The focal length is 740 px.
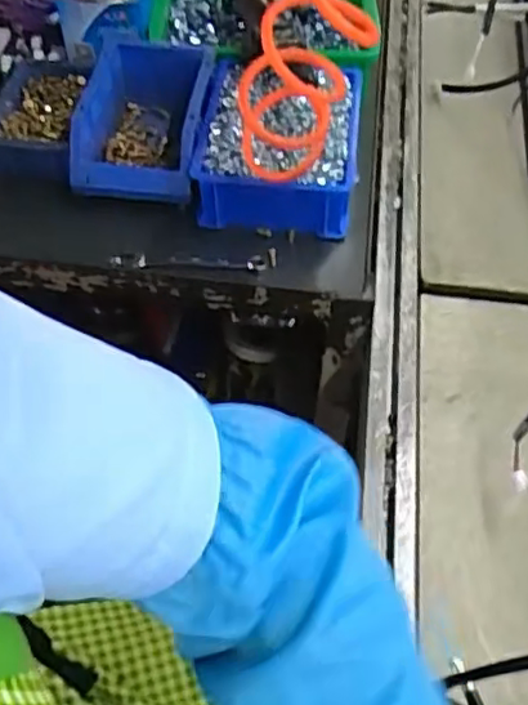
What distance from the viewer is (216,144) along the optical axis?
67.8 cm

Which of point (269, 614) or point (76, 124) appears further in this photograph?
point (76, 124)

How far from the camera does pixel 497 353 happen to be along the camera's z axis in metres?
0.646

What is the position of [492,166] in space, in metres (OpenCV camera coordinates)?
(0.252, -0.204, 0.800)

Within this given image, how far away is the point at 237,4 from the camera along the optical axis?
2.796 ft

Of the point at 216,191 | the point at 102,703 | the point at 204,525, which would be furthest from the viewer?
the point at 216,191

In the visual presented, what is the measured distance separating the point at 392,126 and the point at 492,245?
205 mm

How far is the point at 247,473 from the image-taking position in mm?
313

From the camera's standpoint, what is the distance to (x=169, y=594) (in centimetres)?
31.1

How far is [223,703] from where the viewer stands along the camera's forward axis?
1.009 ft

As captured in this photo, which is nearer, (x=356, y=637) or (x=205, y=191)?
(x=356, y=637)

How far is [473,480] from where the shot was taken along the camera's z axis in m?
0.561

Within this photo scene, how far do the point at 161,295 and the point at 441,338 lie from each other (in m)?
0.257

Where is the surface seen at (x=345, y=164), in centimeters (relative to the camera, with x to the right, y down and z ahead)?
(7.8, -17.7, 69.2)

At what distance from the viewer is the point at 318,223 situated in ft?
2.248

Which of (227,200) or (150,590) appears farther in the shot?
(227,200)

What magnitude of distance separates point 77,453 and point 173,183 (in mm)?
471

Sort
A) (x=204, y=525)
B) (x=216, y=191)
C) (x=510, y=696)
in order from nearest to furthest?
(x=204, y=525) → (x=510, y=696) → (x=216, y=191)

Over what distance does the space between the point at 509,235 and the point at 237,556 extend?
54.2cm

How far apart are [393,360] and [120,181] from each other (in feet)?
1.006

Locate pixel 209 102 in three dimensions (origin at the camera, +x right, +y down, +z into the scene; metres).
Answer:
(-0.052, -0.244, 0.723)

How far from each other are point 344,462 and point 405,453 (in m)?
0.245

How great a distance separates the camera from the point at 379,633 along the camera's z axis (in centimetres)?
30.5
